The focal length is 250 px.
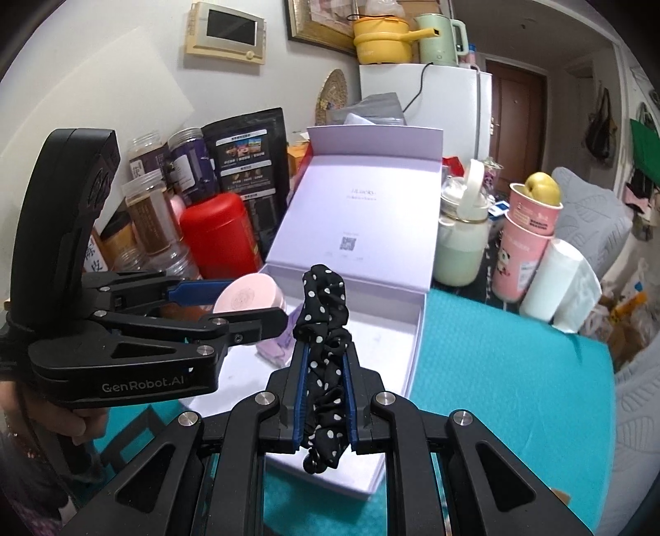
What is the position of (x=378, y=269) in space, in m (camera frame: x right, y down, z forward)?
(0.064, -0.015, 0.300)

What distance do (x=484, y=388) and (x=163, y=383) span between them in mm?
292

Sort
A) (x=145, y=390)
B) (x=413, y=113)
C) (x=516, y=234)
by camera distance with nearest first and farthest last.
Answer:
(x=145, y=390) → (x=516, y=234) → (x=413, y=113)

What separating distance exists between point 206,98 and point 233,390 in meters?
0.559

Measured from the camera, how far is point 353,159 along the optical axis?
38.3 centimetres

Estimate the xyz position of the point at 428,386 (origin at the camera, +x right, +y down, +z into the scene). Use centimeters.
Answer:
(11.2, 11.4, 24.1)

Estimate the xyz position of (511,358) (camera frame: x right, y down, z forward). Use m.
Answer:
(0.232, 0.095, 0.242)

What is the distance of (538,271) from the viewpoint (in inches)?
10.62

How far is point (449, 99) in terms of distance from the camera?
2.113 ft

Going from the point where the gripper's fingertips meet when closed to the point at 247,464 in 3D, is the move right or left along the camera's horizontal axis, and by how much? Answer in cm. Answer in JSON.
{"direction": "left", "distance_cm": 2.0}

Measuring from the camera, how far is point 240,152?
14.05 inches

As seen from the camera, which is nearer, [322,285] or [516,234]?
[322,285]

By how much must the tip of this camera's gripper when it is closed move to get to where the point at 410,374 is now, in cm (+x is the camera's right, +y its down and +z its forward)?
(7.8, 4.9, 8.6)

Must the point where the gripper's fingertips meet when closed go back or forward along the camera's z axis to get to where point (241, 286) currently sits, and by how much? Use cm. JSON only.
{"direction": "forward", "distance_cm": 4.0}

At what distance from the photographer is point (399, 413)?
0.223 ft

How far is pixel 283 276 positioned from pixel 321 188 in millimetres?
148

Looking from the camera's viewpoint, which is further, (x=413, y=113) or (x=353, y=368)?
(x=413, y=113)

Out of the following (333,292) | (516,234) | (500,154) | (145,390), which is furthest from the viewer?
(500,154)

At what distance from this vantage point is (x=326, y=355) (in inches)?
4.33

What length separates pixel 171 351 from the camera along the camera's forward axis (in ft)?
0.269

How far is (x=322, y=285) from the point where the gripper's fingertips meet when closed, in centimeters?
3.5

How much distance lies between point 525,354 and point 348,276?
258 mm

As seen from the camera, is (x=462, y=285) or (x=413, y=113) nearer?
(x=462, y=285)

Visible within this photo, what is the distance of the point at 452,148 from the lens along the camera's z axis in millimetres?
752

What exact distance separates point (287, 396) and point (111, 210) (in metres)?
0.393

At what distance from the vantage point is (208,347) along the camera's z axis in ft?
0.295

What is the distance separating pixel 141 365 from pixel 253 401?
0.042 metres
